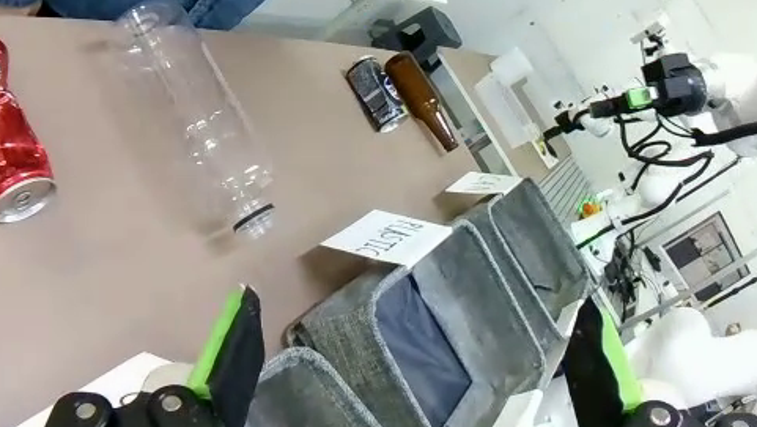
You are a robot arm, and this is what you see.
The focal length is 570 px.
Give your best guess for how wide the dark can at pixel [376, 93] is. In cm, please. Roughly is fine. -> 6 centimetres
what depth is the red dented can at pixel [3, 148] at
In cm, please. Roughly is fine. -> 32 centimetres
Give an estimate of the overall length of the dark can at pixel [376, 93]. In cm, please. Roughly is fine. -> 11 centimetres
